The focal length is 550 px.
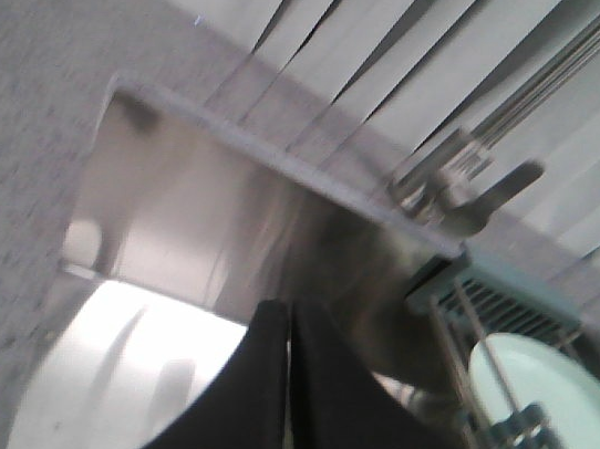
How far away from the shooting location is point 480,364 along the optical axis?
0.507 m

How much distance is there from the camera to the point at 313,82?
574mm

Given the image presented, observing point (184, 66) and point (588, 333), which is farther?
point (588, 333)

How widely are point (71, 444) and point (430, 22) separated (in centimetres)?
49.3

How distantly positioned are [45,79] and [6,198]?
0.335 ft

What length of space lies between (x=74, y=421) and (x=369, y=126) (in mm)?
411

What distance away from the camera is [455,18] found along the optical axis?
1.808 ft

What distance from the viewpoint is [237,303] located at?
560mm

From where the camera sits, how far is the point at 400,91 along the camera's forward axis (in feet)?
1.985

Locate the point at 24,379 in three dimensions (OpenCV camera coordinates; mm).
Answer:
(-112, 63, 225)

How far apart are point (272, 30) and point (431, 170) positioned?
0.207 meters

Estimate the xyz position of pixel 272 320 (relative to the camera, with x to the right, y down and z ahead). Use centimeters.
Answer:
(-0.5, 1.8, 10.5)

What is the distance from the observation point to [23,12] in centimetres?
35.8

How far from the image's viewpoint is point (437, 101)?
0.606 meters

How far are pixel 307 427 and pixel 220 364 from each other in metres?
0.496

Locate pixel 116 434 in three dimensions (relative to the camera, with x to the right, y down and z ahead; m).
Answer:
(-0.136, 0.156, 0.415)

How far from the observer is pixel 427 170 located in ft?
1.661

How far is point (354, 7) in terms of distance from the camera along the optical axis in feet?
1.723

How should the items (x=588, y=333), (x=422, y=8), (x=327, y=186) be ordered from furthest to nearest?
(x=588, y=333) > (x=422, y=8) > (x=327, y=186)

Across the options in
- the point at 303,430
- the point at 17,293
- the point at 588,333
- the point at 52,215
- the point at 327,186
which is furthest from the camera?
the point at 588,333

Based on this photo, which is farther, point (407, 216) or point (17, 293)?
point (407, 216)

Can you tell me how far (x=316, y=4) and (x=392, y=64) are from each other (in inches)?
4.61

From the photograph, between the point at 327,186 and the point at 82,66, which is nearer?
the point at 82,66
